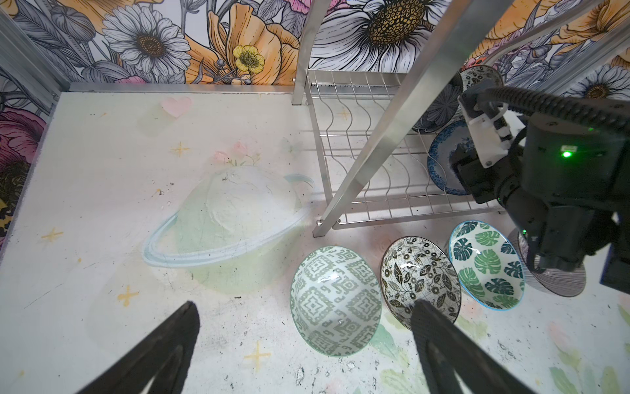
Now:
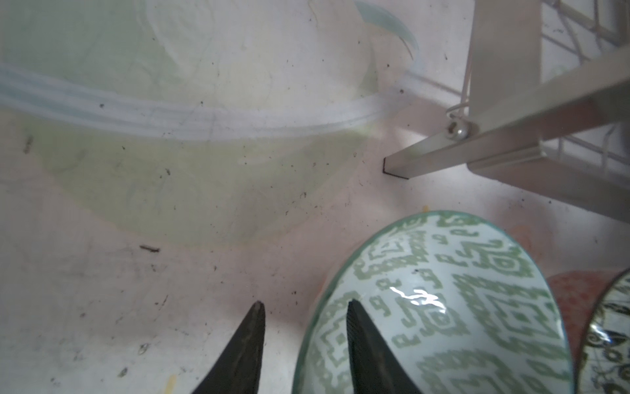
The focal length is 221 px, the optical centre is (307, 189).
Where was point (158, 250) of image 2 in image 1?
[240, 297]
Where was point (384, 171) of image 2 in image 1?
[314, 237]
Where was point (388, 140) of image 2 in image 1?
[312, 223]
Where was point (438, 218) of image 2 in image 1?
[319, 250]
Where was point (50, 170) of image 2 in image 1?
[200, 282]
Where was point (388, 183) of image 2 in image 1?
[317, 240]
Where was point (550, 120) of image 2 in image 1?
[330, 219]
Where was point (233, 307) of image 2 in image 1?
[271, 309]
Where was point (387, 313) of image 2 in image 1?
[329, 291]
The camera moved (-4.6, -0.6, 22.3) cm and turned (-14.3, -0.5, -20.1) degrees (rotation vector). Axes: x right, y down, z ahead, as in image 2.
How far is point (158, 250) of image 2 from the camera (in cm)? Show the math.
In image 1: (240, 297)
Lens distortion: small, but non-square pixels can throw off triangulation
Depth by eye ≈ 11.1 cm
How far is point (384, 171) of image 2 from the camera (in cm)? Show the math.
In image 1: (314, 237)
Lens distortion: small
Without the rotation = (314, 237) rotated by (14.3, 0.5, 20.1) degrees = (309, 182)
Disparity in x = 309 - 384 = -75 px
Pixels from centre = 309 - 307 = 2 px
Depth = (focal length · move right - pixels from centre · move ahead) / disparity = (221 · (-4.6) - 2 · 22.3) / (-75) = (-1016.6 - 44.6) / (-75) = -1061.2 / (-75) = 14.1 cm
